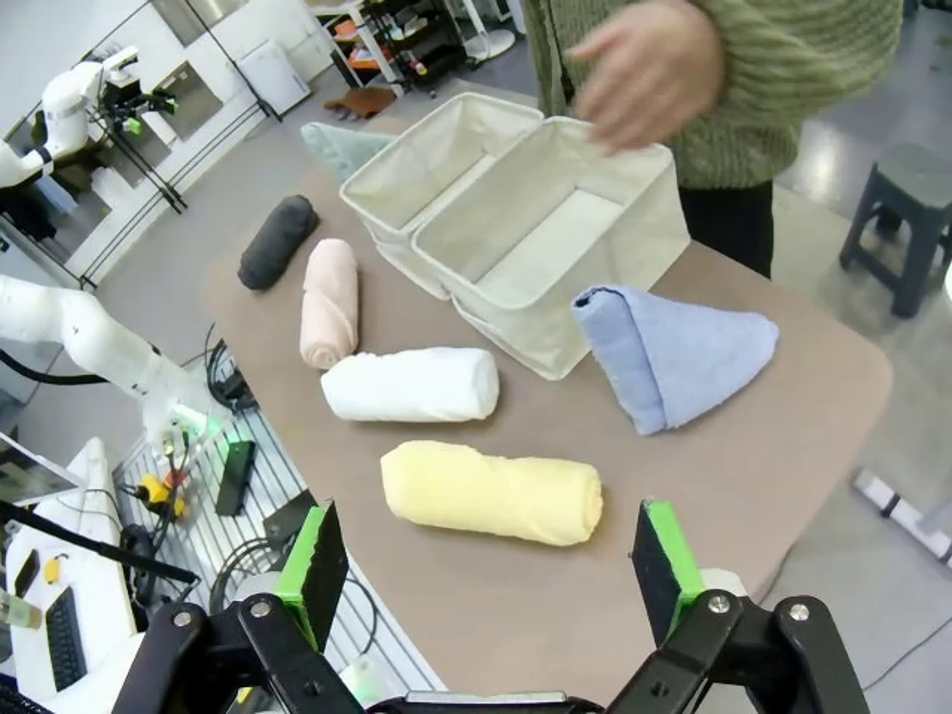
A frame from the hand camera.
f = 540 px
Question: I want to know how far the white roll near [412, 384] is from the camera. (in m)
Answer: 0.627

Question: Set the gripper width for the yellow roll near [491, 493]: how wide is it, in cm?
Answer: 7.9

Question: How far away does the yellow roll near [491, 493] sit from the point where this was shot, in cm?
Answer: 51.7

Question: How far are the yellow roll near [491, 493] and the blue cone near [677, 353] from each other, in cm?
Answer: 22.3

